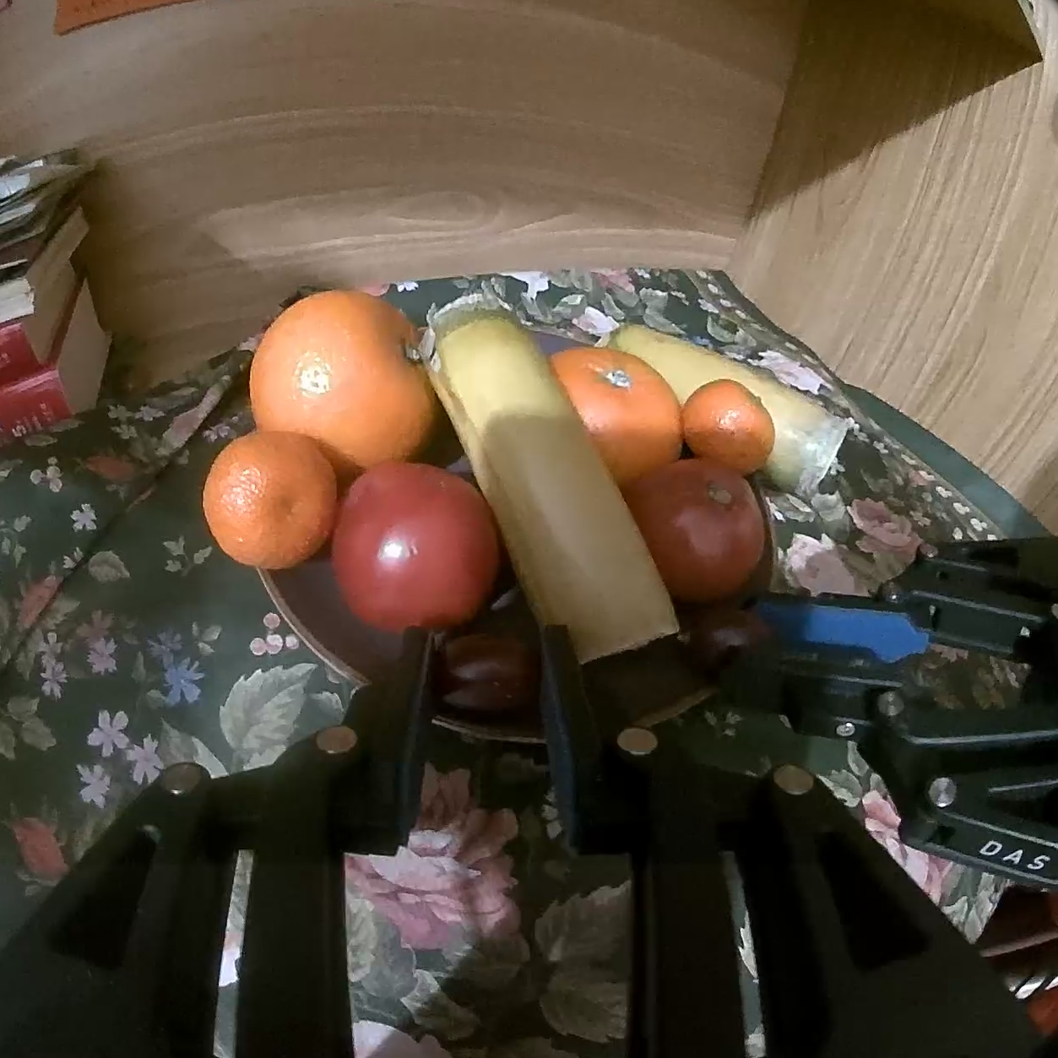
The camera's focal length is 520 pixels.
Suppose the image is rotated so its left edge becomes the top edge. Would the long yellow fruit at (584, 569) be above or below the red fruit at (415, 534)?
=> below
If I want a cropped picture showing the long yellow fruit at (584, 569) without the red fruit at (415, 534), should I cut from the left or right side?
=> left
